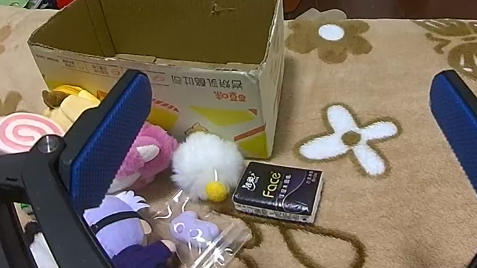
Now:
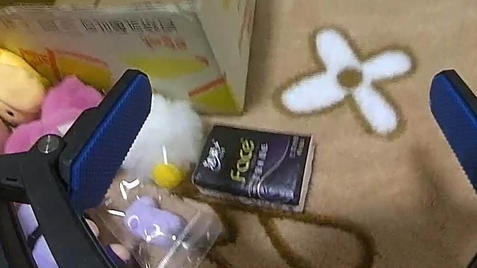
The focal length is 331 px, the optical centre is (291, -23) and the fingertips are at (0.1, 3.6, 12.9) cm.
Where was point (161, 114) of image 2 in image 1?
[216, 148]
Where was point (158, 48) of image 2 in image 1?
[224, 101]
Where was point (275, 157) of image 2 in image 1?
[296, 183]
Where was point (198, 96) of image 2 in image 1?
[242, 140]
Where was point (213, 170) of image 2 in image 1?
[250, 190]
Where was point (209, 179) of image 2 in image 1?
[245, 197]
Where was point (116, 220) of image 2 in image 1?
[162, 228]
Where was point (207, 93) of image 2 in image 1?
[249, 138]
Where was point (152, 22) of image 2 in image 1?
[226, 81]
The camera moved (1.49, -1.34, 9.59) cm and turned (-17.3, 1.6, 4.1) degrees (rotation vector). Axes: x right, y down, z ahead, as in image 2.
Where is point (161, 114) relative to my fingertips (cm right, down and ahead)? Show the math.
In image 1: (216, 148)
Lens distortion: too large to triangulate
Depth ≈ 16.7 cm
Right of the camera ≈ -7.4 cm
Down from the camera ≈ 7.8 cm
Offset = (right, down, depth) - fingertips = (-7.4, 7.8, 16.7) - (0.1, 3.6, 12.9) = (-7.5, 4.2, 3.8) cm
Between the fingers? no
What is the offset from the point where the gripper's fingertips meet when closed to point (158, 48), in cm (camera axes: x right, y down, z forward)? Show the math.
In image 1: (224, 101)
Lens distortion: too large to triangulate
Depth ≈ 15.9 cm
Right of the camera ≈ -6.9 cm
Down from the camera ≈ 3.7 cm
Offset = (right, down, depth) - fingertips = (-6.9, 3.7, 15.9) - (0.1, 3.6, 12.9) = (-7.0, 0.1, 3.0) cm
Between the fingers? no
